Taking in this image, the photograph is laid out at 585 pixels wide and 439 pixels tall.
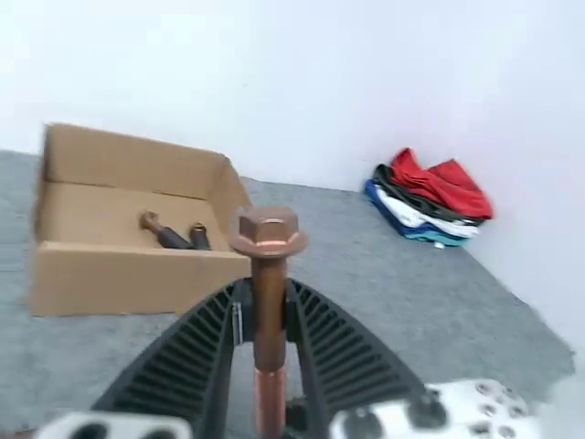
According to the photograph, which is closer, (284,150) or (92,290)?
(92,290)

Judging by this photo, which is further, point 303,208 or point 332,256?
point 303,208

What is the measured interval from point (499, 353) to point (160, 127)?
509 millimetres

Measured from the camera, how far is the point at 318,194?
27.02 inches

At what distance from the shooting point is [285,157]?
0.64 m

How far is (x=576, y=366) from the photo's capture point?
575 millimetres

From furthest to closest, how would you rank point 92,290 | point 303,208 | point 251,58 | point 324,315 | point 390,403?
1. point 303,208
2. point 251,58
3. point 92,290
4. point 324,315
5. point 390,403

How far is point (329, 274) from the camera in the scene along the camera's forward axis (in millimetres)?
504

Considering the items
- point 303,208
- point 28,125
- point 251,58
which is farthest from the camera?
point 303,208

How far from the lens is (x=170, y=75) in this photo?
1.575 ft

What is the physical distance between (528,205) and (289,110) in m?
0.41

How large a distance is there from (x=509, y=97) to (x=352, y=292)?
1.483ft

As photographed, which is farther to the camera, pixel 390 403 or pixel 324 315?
pixel 324 315

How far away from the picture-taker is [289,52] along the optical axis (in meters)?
0.53

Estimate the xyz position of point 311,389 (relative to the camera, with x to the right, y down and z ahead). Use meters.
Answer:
(0.004, 0.036, 0.087)

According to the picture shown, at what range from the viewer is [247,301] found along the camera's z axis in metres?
0.12

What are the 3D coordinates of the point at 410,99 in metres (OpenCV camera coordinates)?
(0.198, -0.198, 0.681)

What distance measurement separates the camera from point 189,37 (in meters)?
0.47

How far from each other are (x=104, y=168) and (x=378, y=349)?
421 mm

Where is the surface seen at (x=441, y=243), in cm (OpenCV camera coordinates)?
(25.8, 4.1, 71.0)

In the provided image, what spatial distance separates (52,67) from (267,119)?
262 mm

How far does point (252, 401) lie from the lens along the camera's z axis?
31.8cm

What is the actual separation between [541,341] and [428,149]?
0.37 metres
